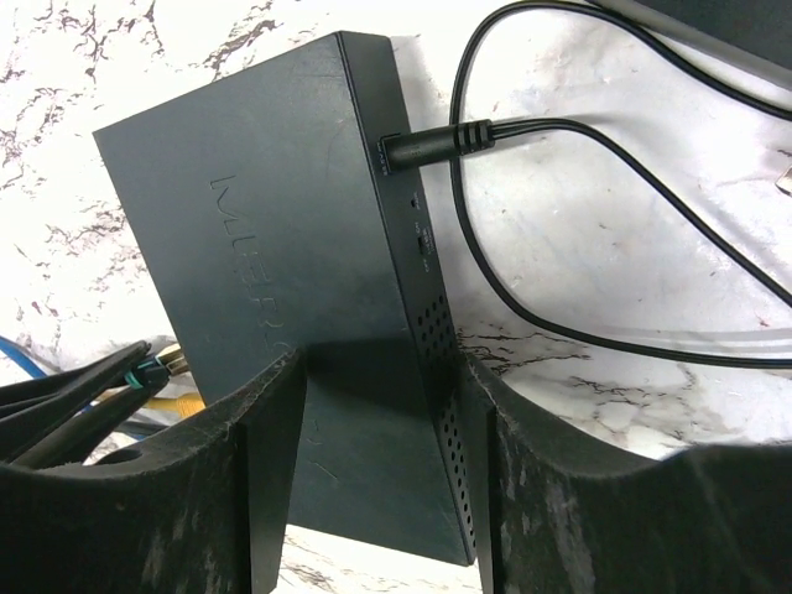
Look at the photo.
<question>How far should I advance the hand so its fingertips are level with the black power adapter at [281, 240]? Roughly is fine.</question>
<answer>about 2 cm</answer>
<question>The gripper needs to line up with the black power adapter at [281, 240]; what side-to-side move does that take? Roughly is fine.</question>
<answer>3 cm left</answer>
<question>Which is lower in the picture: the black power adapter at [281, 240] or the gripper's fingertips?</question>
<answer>the gripper's fingertips</answer>
